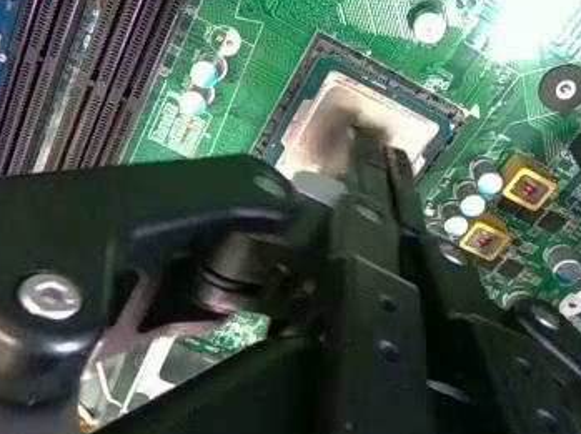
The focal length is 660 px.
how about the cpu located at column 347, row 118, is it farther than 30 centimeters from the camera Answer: No
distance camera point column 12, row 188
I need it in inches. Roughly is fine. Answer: 3 inches
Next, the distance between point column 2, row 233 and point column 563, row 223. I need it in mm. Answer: 147 millimeters
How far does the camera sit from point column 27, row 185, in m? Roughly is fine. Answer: 0.09 meters
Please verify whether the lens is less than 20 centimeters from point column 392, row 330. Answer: Yes
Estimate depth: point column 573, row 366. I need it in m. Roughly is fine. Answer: 0.11 meters
